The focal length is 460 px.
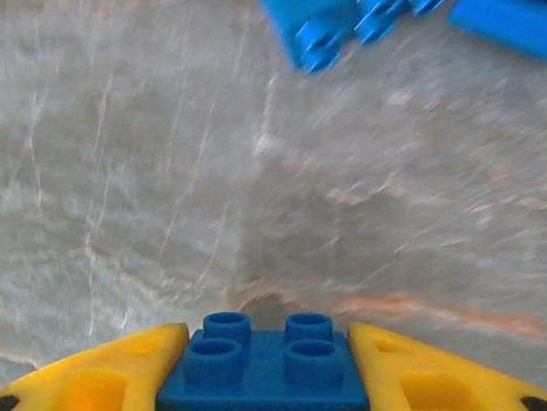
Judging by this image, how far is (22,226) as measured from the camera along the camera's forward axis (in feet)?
0.460

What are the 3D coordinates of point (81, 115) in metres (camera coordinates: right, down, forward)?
(-0.059, -0.028, 0.138)

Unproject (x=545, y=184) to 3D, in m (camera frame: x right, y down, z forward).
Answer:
(0.072, -0.005, 0.121)

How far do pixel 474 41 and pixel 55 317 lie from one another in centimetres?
14.5

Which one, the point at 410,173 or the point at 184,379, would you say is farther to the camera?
the point at 410,173

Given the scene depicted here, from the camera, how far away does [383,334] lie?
87 mm

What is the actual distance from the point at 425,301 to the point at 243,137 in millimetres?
67

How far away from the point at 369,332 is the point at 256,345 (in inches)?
0.86

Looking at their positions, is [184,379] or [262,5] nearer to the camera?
[184,379]

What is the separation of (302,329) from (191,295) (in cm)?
5.1

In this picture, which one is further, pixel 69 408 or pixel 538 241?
pixel 538 241

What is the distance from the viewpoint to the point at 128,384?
69 millimetres

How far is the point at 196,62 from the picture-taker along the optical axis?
0.134 m

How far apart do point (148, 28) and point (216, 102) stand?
3.2 cm

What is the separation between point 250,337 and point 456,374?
0.038m

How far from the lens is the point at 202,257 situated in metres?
0.133

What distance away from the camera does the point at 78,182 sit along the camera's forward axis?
0.138 m

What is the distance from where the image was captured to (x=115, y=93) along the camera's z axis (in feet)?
0.449

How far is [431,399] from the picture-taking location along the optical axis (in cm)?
7.4

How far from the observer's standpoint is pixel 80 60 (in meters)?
0.139

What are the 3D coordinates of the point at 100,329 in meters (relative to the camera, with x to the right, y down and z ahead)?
(-0.051, 0.036, 0.136)
